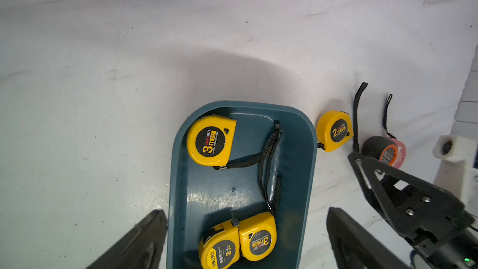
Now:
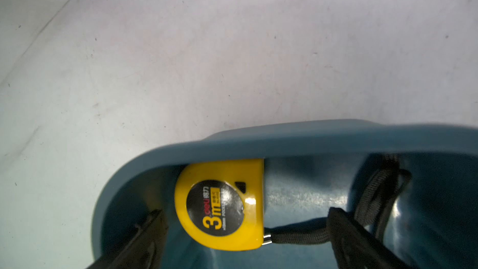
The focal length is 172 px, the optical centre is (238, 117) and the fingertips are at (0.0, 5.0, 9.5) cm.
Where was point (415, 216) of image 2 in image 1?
[281, 151]
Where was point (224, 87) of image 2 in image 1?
[215, 84]
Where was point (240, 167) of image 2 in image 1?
[227, 122]
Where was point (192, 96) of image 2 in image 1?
[195, 84]
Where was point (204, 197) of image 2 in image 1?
[207, 135]
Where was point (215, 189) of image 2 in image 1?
[214, 131]
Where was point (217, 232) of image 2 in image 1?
[208, 155]
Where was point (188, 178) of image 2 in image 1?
[200, 124]
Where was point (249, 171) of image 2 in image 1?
[231, 124]
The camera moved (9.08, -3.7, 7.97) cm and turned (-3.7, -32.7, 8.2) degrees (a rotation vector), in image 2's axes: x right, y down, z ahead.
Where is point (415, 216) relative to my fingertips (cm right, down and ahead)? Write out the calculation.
In image 1: (281, 151)
Lens distortion: small
Corrected for the turn = (281, 151) rotated by (3.7, 32.7, -8.2) degrees = (425, 133)
Disparity in y = 133 - 216 = -83 px
Pixels from centre = 133 - 117 = 16 px
Depth = (focal length * move down - pixels from centre * move ahead) / disparity = (172 * (-3.7) - 16 * 7.97) / (-83) = (-636.4 - 127.52) / (-83) = -763.92 / (-83) = 9.2 cm
Right of the camera ~ 9.5 cm
Down from the camera ~ 5.0 cm
Offset = (right, down, depth) - fingertips = (9.5, 5.0, 9.2) - (0.0, 5.0, 9.5) = (9.5, 0.0, -0.3) cm
Between the fingers? no
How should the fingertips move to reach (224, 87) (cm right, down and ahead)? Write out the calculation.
In image 1: (215, 84)
Lens distortion: small
Corrected for the turn = (215, 84) rotated by (3.7, 32.7, -8.2) degrees = (312, 65)
Disparity in x = 312 - 224 = 88 px
Pixels from centre = 312 - 238 = 74 px
Depth = (focal length * move right - pixels from centre * move ahead) / disparity = (172 * 9.08 - 74 * 7.97) / 88 = (1561.76 - 589.78) / 88 = 971.98 / 88 = 11.0 cm
Right of the camera = (x - centre x) * depth / focal length = (224 - 238) * 11.0 / 172 = -0.9 cm
Down from the camera = (y - centre y) * depth / focal length = (87 - 117) * 11.0 / 172 = -1.9 cm
Offset = (right, down, depth) - fingertips = (-0.9, -1.9, 11.0) - (0.0, 5.0, 9.5) = (-0.9, -6.9, 1.5) cm
Between the fingers? no
